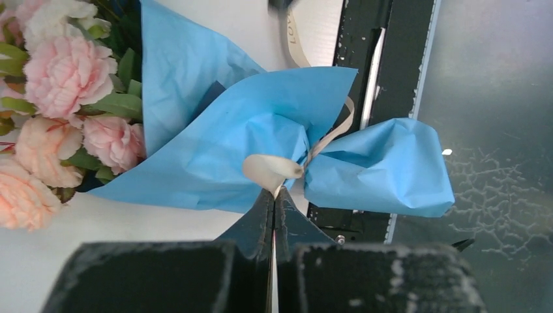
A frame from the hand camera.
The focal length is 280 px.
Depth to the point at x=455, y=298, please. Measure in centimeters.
~2.9 cm.

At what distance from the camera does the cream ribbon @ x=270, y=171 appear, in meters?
~0.141 m.

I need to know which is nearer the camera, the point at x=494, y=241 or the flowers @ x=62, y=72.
The flowers @ x=62, y=72.

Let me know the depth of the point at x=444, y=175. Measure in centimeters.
~30.5 cm.

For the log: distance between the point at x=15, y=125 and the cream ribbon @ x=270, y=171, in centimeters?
~35.0 cm.

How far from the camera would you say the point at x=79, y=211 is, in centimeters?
~34.9 cm.

